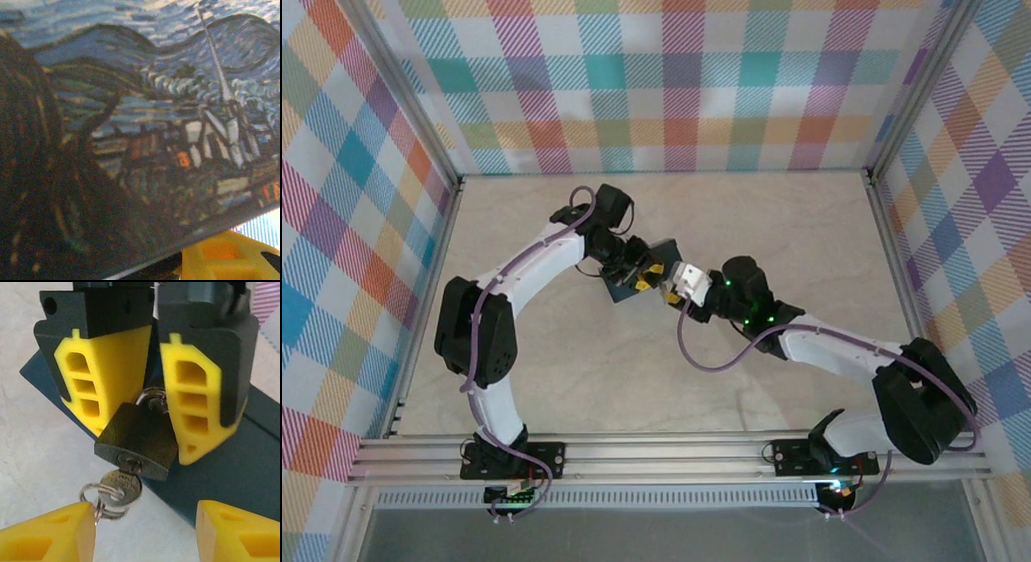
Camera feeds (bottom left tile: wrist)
Not the length, the width: how wide is the padlock at <137, 443>?
Answer:
31mm
